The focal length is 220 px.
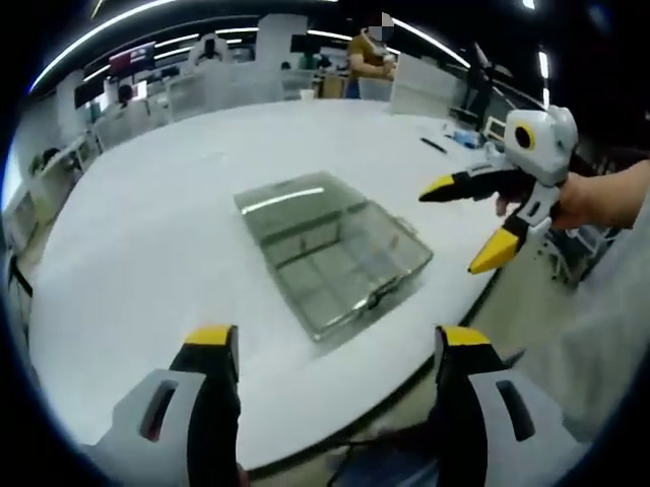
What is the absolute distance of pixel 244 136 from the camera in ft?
1.821

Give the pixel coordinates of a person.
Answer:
(367,61)

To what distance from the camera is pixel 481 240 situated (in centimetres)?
33.6

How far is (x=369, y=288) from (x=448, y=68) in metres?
5.286

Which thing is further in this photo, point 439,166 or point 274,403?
point 439,166

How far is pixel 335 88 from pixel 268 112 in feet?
12.000

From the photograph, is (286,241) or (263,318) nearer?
(263,318)

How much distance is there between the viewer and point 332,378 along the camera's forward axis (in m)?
0.170

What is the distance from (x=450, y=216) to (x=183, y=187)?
0.534 m

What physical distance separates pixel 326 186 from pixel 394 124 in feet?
2.217

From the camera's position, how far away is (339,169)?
0.442m

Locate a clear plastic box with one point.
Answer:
[330, 249]

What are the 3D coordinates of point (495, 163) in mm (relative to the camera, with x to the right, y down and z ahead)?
(194, -88, 197)

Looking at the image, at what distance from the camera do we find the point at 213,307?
0.202 metres

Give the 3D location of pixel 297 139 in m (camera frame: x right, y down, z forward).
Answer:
(-0.103, -0.269, 0.551)

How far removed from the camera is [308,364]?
0.584 feet

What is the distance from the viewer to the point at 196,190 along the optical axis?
0.346 m

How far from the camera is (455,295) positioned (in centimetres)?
24.9

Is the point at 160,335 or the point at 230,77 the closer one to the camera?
the point at 160,335
